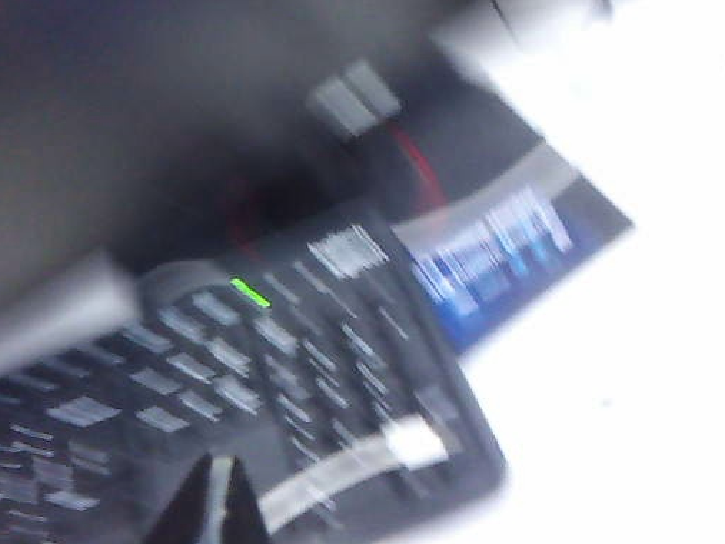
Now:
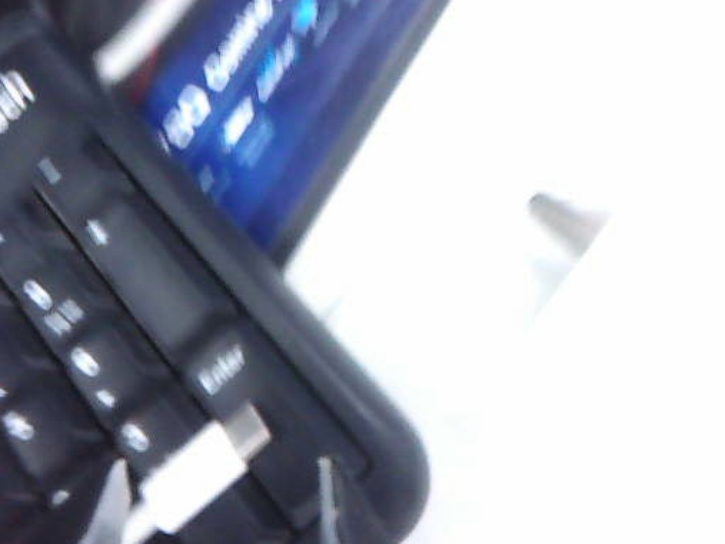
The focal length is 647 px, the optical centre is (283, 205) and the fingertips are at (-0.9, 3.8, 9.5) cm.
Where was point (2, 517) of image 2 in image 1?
[319, 437]
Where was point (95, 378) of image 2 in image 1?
[383, 395]
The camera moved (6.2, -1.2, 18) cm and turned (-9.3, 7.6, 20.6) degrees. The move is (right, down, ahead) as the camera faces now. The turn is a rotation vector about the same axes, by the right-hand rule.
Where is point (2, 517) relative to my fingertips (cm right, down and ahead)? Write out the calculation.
Match in image 1: (319, 437)
Lens distortion: small
Corrected for the turn = (319, 437) rotated by (9.3, -7.6, -20.6) degrees = (293, 314)
Parallax in x = 293 − 2 = 291 px
Pixels from centre = 293 − 283 = 10 px
Depth = (focal length × move right − pixels from centre × move ahead) ÷ parallax = (647 × 6.2 − 10 × 18) ÷ 291 = (4011.4 − 180) ÷ 291 = 3831.4 ÷ 291 = 13.2 cm
Right of the camera = (x − centre x) × depth ÷ focal length = (2 − 283) × 13.2 ÷ 647 = -5.7 cm
Down from the camera = (y − centre y) × depth ÷ focal length = (517 − 205) × 13.2 ÷ 647 = 6.4 cm
From the fingertips = (right, down, depth) − fingertips = (-5.7, 6.4, 13.2) − (-0.9, 3.8, 9.5) = (-4.8, 2.6, 3.7) cm
If I closed now, would that point be between the fingertips? no
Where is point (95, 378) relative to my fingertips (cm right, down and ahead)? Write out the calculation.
Match in image 1: (383, 395)
Lens distortion: small
Corrected for the turn = (383, 395) rotated by (9.3, -7.6, -20.6) degrees = (336, 255)
Parallax in x = 336 − 95 = 241 px
Pixels from centre = 336 − 283 = 53 px
Depth = (focal length × move right − pixels from centre × move ahead) ÷ parallax = (647 × 6.2 − 53 × 18) ÷ 241 = (4011.4 − 954) ÷ 241 = 3057.4 ÷ 241 = 12.7 cm
Right of the camera = (x − centre x) × depth ÷ focal length = (95 − 283) × 12.7 ÷ 647 = -3.7 cm
Down from the camera = (y − centre y) × depth ÷ focal length = (378 − 205) × 12.7 ÷ 647 = 3.4 cm
From the fingertips = (right, down, depth) − fingertips = (-3.7, 3.4, 12.7) − (-0.9, 3.8, 9.5) = (-2.8, -0.4, 3.2) cm
If I closed now, would that point be between the fingertips? no
